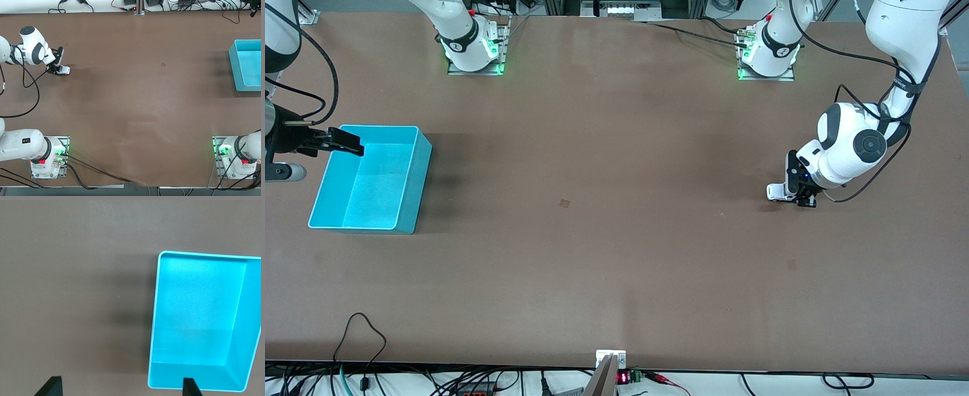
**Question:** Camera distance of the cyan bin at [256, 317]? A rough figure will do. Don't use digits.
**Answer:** forty-five centimetres

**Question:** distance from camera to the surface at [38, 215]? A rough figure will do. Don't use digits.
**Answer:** forty-nine centimetres

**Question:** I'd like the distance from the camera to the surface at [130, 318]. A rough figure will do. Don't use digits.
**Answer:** fifty-four centimetres

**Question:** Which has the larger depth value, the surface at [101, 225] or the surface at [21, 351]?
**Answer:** the surface at [21, 351]

